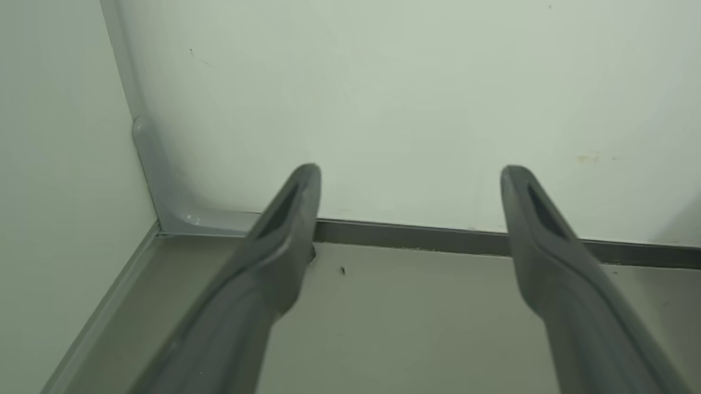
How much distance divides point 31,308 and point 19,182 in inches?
5.24

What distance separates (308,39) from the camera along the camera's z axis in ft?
1.897

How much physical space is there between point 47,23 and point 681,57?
28.75 inches

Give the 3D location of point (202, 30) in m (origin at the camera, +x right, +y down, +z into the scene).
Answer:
(-0.188, -0.216, 0.592)

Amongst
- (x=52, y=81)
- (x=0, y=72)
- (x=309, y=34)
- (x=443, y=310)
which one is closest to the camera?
(x=0, y=72)

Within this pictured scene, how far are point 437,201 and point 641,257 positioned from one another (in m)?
0.371

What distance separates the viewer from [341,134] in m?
0.658

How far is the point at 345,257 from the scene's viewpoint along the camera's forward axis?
0.761 m

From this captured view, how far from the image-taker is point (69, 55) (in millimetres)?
511

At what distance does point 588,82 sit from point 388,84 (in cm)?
26.8

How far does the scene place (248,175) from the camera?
0.729m

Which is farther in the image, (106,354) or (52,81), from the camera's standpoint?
(106,354)

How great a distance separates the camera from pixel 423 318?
0.670m

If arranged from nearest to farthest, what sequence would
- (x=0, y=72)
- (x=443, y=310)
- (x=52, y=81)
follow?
(x=0, y=72)
(x=52, y=81)
(x=443, y=310)

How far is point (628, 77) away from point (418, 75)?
27.8 centimetres

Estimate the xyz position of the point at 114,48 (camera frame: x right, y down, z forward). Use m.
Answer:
(-0.290, -0.185, 0.580)

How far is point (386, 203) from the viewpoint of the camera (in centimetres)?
72.7

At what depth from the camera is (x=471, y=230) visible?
739mm

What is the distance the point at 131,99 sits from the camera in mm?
626

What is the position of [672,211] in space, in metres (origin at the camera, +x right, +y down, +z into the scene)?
(0.516, 0.027, 0.659)

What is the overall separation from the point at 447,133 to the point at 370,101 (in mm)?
119

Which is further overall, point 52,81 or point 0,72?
point 52,81
